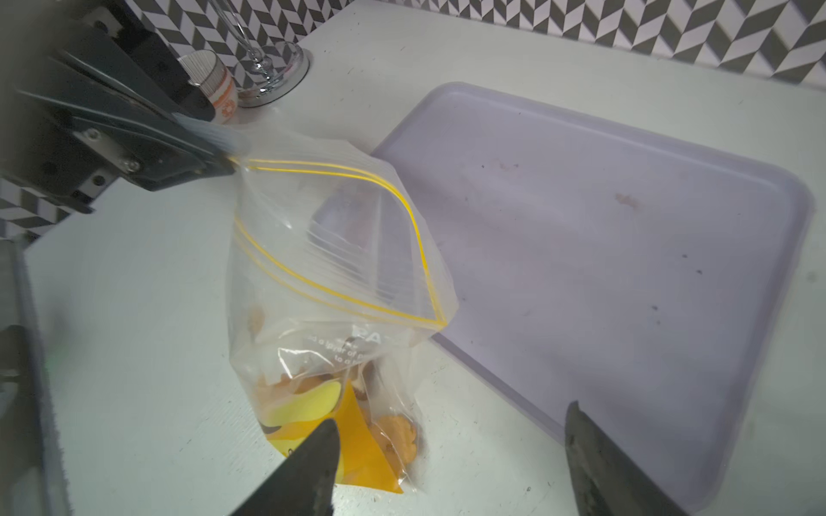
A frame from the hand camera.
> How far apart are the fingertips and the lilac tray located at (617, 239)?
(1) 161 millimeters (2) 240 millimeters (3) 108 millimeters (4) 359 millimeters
2
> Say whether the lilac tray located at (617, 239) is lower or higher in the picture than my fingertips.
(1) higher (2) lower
1
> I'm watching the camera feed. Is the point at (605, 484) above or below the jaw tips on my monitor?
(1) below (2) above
1
